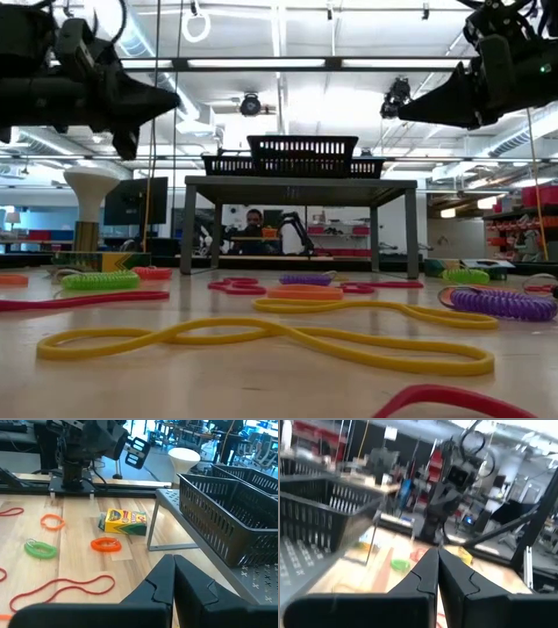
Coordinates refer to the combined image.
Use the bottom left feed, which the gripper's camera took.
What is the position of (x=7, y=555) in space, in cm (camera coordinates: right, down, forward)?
(-22.9, 5.5, 37.8)

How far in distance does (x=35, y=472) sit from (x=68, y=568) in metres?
0.527

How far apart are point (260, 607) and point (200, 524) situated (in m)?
0.223

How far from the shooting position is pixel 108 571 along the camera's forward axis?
0.371 metres

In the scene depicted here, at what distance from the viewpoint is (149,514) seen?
1.967ft

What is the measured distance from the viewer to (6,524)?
1.512 ft

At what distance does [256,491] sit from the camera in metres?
0.273

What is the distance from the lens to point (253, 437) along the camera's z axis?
4106 mm

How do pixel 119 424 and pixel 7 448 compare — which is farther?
pixel 7 448

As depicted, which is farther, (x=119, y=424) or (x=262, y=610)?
(x=119, y=424)

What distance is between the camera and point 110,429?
14.80 inches

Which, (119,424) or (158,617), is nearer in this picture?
(158,617)

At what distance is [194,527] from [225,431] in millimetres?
4172

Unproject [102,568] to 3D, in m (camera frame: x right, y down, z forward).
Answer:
(-0.064, 0.081, 0.376)

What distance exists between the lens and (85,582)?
1.113ft

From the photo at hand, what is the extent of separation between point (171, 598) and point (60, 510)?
530 millimetres

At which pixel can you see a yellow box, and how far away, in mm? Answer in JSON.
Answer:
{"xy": [121, 520], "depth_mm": 486}

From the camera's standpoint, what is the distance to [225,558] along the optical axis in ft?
0.679
